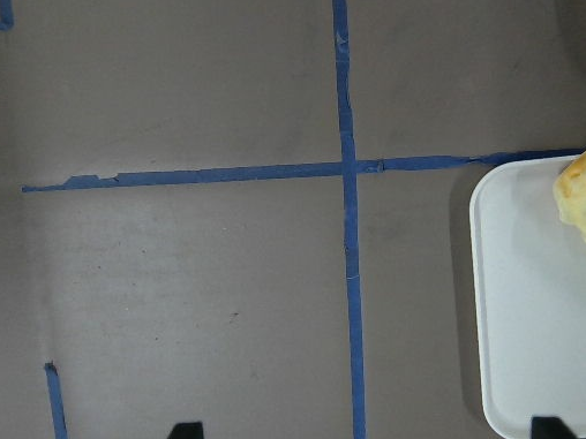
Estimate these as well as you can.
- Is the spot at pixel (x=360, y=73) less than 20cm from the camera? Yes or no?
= No
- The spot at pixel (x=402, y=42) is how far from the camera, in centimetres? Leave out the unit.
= 38.5
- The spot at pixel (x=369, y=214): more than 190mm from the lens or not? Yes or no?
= Yes
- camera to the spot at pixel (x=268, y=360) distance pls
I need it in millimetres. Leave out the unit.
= 426
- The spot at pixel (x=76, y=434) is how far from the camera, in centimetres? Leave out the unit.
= 44.9
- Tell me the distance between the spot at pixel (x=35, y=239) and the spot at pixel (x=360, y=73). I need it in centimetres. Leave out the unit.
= 28.0
